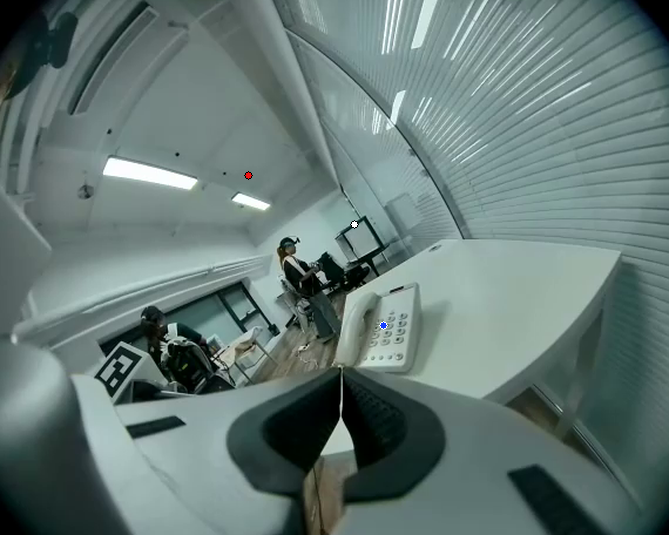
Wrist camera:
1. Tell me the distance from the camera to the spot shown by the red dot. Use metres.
approx. 3.30 m
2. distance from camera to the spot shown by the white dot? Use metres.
approx. 2.16 m
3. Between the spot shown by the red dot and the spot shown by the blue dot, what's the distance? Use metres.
approx. 4.04 m
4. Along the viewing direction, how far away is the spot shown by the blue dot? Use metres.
approx. 0.35 m
